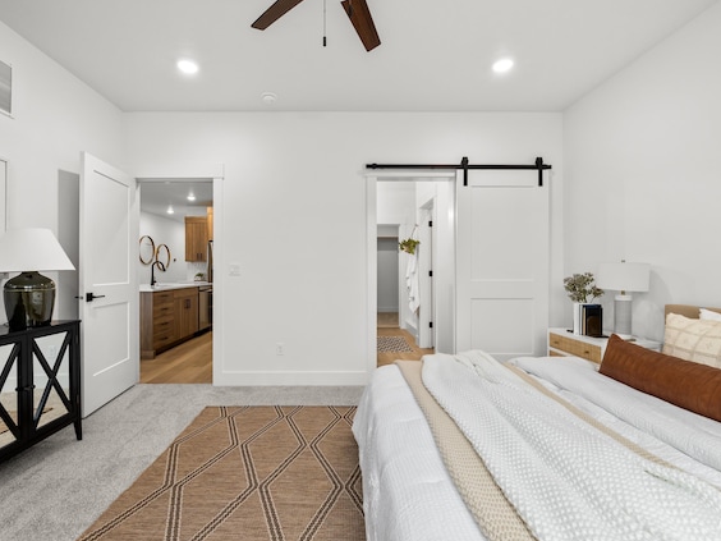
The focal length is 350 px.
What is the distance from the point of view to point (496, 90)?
10.1 ft

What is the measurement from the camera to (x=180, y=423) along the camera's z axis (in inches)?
101

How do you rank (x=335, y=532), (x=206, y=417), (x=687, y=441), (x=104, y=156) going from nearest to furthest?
1. (x=687, y=441)
2. (x=335, y=532)
3. (x=206, y=417)
4. (x=104, y=156)

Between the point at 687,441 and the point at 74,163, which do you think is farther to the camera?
the point at 74,163

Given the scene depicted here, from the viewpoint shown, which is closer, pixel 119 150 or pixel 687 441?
pixel 687 441

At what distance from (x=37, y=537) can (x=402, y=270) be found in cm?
559

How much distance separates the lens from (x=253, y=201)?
341 centimetres

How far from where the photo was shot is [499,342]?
3.44m

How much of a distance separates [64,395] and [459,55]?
140 inches

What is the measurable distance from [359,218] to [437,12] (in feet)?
5.72

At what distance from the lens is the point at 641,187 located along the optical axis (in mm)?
2599

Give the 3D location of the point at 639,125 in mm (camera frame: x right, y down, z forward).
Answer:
(2067, -1069, 2605)

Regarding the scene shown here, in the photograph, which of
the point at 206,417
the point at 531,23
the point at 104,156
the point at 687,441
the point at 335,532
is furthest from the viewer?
the point at 104,156

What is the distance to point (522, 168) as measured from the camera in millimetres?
3412

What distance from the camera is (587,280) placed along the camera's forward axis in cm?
284

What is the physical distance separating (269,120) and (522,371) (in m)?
3.08

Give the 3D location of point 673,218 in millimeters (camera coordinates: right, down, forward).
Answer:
(2084, -349, 2349)

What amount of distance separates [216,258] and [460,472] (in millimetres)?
3030

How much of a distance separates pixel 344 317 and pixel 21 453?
2.41 m

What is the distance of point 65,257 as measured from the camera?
2.22 meters

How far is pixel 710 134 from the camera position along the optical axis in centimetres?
212

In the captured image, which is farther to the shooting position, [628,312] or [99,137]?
[99,137]

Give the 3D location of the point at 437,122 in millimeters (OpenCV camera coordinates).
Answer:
(761, -1463, 3456)
